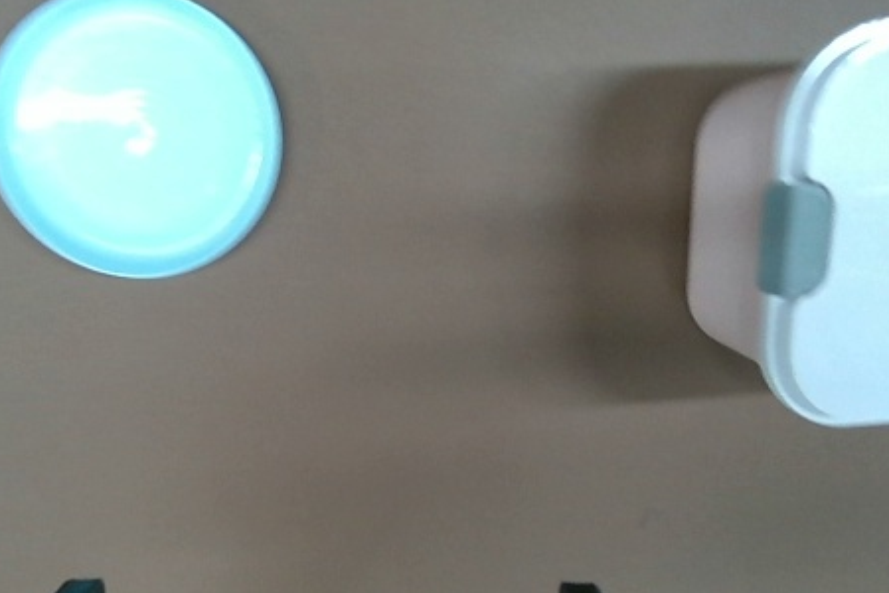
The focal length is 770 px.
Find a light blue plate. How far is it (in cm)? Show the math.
Pixel: (129, 109)
Edge pixels: (67, 258), (194, 4)
Apparent span = sqrt((194 - 67)^2 + (258 - 4)^2) = 284 px
Physical span ≈ 18.6 cm
Distance = focal length * physical span / apparent span = 770 * 18.6 / 284 = 50.4 cm
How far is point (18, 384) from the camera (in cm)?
54.1
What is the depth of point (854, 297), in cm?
44.7
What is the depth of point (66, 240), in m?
0.514
